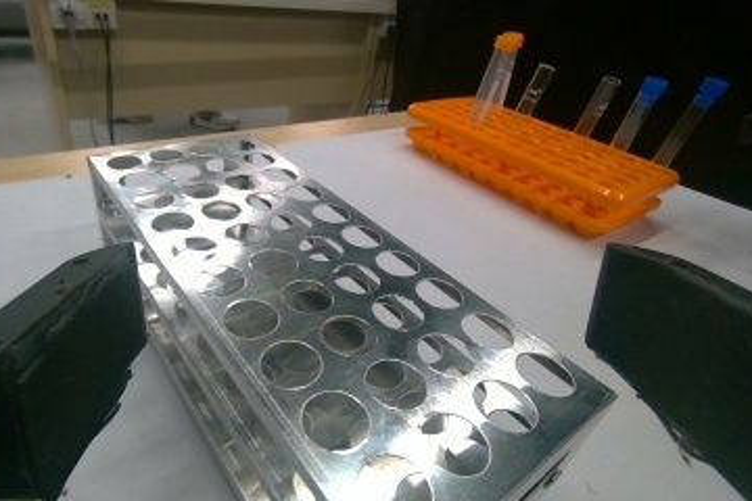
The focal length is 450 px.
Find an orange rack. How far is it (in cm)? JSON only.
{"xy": [583, 182], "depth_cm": 37.2}
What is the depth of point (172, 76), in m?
1.508
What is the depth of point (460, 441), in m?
0.121
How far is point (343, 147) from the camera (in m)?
0.504
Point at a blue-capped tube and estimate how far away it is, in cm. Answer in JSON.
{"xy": [713, 88], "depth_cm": 38.2}
